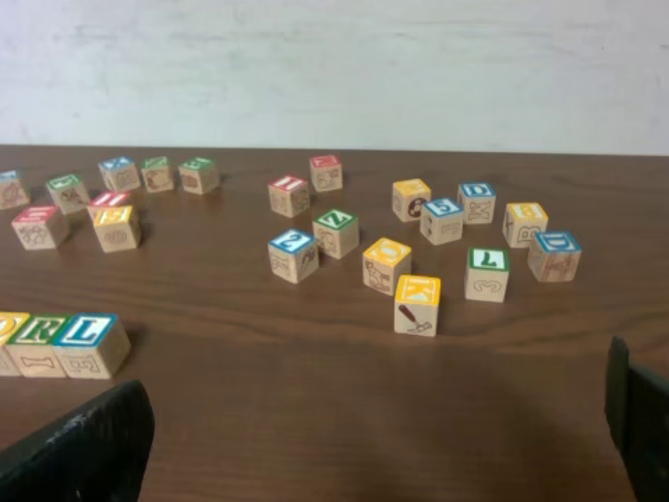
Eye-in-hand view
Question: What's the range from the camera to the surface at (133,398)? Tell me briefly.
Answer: The surface at (133,398) sits about 3.6 in away.

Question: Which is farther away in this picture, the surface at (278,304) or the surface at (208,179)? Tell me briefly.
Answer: The surface at (208,179) is deeper.

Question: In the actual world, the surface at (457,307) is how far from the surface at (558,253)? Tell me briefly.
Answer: ~3.6 in

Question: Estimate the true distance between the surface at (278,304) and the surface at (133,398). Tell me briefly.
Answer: That's roughly 10.5 in.

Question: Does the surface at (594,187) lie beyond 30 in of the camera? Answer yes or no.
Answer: No.

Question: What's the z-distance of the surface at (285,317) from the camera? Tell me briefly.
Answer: Its depth is about 13.6 in.

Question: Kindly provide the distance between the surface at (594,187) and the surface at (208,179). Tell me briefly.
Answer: Looks like 17.2 in.

